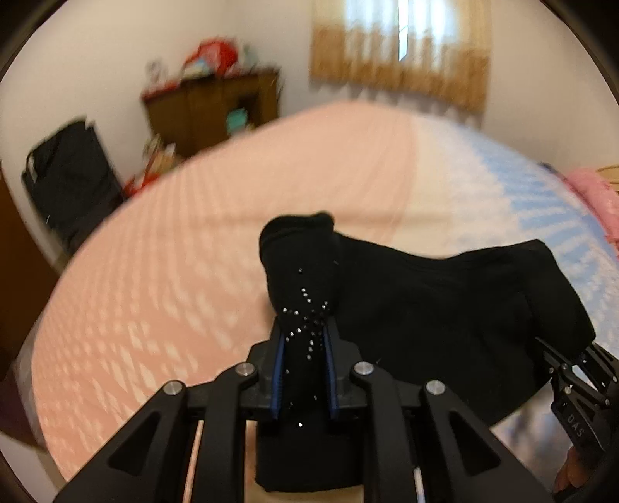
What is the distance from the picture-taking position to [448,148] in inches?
21.52

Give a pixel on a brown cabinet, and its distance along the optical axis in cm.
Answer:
(213, 108), 133.9 cm

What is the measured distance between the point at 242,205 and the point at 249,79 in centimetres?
195.5

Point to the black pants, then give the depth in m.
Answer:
(445,310), 0.154 m

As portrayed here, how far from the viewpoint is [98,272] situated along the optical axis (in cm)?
19.7

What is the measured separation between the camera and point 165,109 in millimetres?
1242

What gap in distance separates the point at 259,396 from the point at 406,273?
5.67 inches

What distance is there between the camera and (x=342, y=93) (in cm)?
176.5

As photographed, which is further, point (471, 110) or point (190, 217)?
point (471, 110)

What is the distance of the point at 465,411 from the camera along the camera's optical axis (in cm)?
5.2

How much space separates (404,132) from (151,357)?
0.820m

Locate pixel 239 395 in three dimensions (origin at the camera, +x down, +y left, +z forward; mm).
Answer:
(41, 20, 65)

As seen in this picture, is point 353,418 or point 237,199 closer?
point 353,418

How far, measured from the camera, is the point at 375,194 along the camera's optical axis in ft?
1.029

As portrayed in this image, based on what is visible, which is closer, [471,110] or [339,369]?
[339,369]

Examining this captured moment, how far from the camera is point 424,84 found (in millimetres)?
1336

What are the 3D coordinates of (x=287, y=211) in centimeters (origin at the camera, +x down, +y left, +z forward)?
(-6.1, 1.8, 26.9)

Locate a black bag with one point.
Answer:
(70,182)

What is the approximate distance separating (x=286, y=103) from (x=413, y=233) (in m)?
2.413

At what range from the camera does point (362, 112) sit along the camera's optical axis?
2.748ft

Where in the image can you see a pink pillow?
[596, 194]

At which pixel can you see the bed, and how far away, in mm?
[174,290], 184 mm
